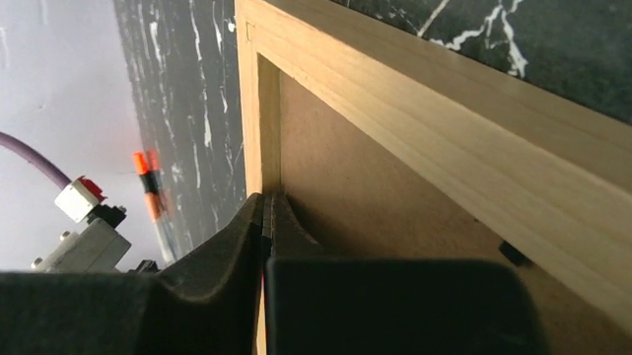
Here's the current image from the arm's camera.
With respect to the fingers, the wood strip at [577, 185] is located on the right.
